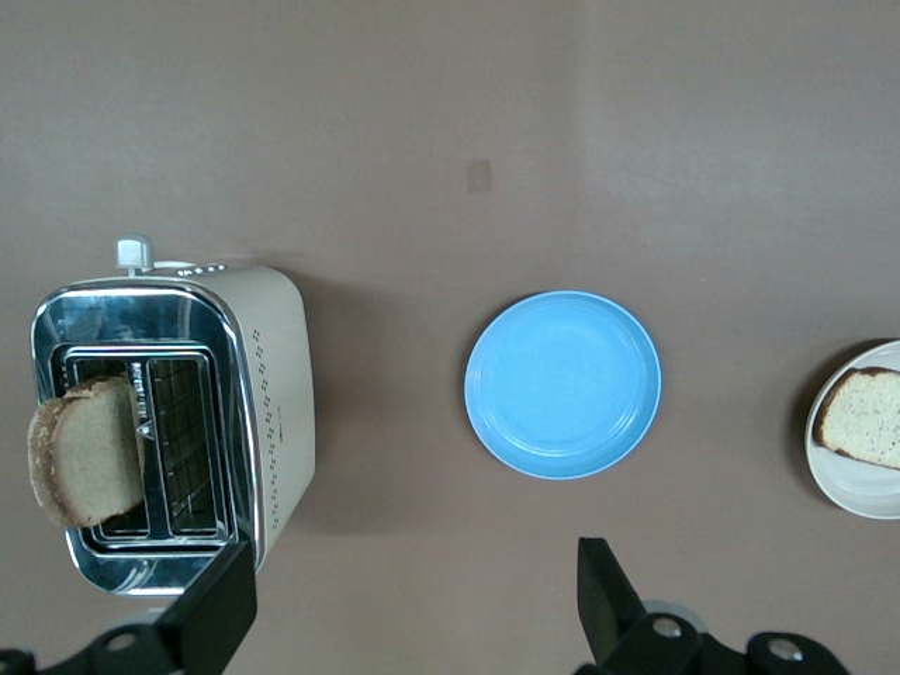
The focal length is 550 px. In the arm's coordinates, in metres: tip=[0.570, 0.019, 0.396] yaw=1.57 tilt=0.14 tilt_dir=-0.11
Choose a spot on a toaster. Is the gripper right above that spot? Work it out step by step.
Toaster: at (207, 341)
Where the gripper would land: (450, 315)
Gap right in the picture ≈ -0.165 m
Gap up in the picture ≈ 0.018 m (measured parallel to the ground, though from here the point appears below the landing spot)
Picture right, in the arm's axes = (cos(yaw), sin(yaw)) = (cos(1.57), sin(1.57)) = (0.001, 1.000)
Picture up, in the arm's axes = (-sin(yaw), cos(yaw)) = (-1.000, 0.001)
Move = gap right * picture right + gap up * picture up = -0.165 * (0.001, 1.000) + 0.018 * (-1.000, 0.001) = (-0.018, -0.165) m
Target = tip + move = (0.570, 0.019) + (-0.018, -0.165) = (0.552, -0.146) m
Length of the move = sqrt((-0.018)^2 + (-0.165)^2) = 0.166 m
Lined up (within 0.02 m)? 0.166 >= 0.02, so no
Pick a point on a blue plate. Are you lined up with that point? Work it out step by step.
Blue plate: at (564, 378)
Where the gripper would land: (450, 315)
Gap right in the picture ≈ 0.118 m
Gap up in the picture ≈ -0.068 m
Picture right, in the arm's axes = (cos(yaw), sin(yaw)) = (cos(1.57), sin(1.57)) = (0.001, 1.000)
Picture up, in the arm's axes = (-sin(yaw), cos(yaw)) = (-1.000, 0.001)
Move = gap right * picture right + gap up * picture up = 0.118 * (0.001, 1.000) + (-0.068) * (-1.000, 0.001) = (0.068, 0.118) m
Target = tip + move = (0.570, 0.019) + (0.068, 0.118) = (0.638, 0.137) m
Length of the move = sqrt(0.068^2 + 0.118^2) = 0.136 m
Lined up (within 0.02 m)? 0.136 >= 0.02, so no
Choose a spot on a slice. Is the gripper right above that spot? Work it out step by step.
Slice: at (86, 463)
Where the gripper would land: (450, 315)
Gap right in the picture ≈ -0.248 m
Gap up in the picture ≈ -0.062 m
Picture right, in the arm's axes = (cos(yaw), sin(yaw)) = (cos(1.57), sin(1.57)) = (0.001, 1.000)
Picture up, in the arm's axes = (-sin(yaw), cos(yaw)) = (-1.000, 0.001)
Move = gap right * picture right + gap up * picture up = -0.248 * (0.001, 1.000) + (-0.062) * (-1.000, 0.001) = (0.062, -0.248) m
Target = tip + move = (0.570, 0.019) + (0.062, -0.248) = (0.632, -0.229) m
Length of the move = sqrt(0.062^2 + (-0.248)^2) = 0.256 m
Lined up (within 0.02 m)? 0.256 >= 0.02, so no
